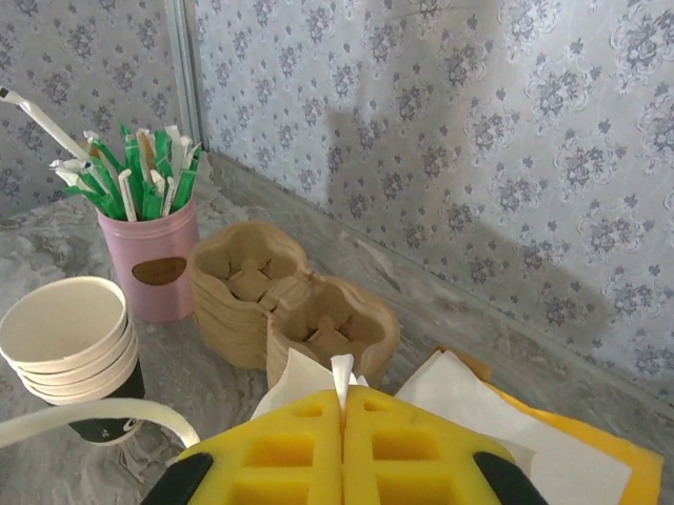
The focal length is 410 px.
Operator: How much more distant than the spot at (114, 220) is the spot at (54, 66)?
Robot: 230mm behind.
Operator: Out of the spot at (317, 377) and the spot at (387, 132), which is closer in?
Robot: The spot at (317, 377) is in front.
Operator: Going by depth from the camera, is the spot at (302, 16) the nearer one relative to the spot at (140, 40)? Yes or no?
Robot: Yes
